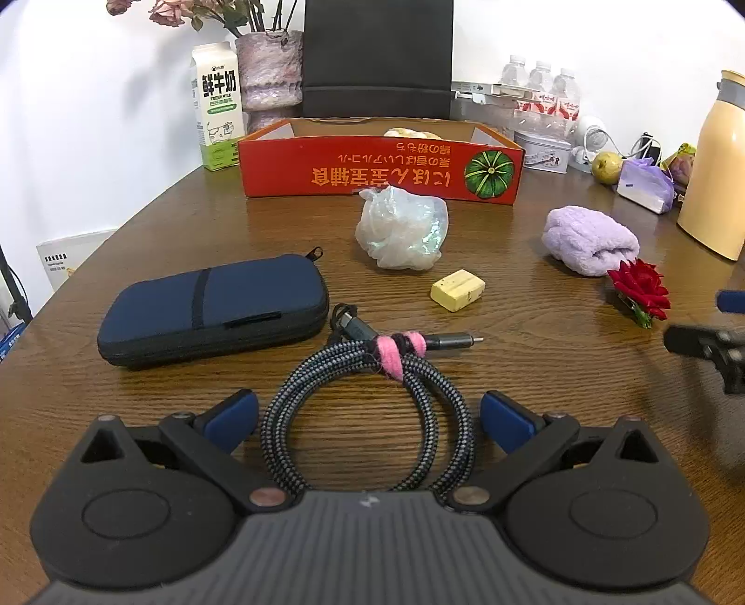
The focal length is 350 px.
Q: If the picture were reflected across its vertical centre line, is the small yellow block near (456,291) then to the left or right of the flower vase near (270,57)?
A: left
Q: If the arm's fingers were set just wide enough for the navy zip pouch, would they be too wide for the small yellow block near (456,291)?
A: yes
Q: Using clock directions with 12 straight ahead, is the navy zip pouch nearer 3 o'clock or 9 o'clock for someone in front of the camera facing it?
A: 3 o'clock
Q: Suppose two grippers wait at opposite side edges of the image. Which one, right or left, has the shorter reach to the navy zip pouch?
A: left
Q: Numbering them 1 and 2 from the left in this photo, which gets number 1, the small yellow block near (456,291) or the flower vase?
A: the flower vase
Q: From one position equally far from both, which of the navy zip pouch or the small yellow block near (456,291) would only fit entirely in the frame at a wider zoom?
A: the navy zip pouch
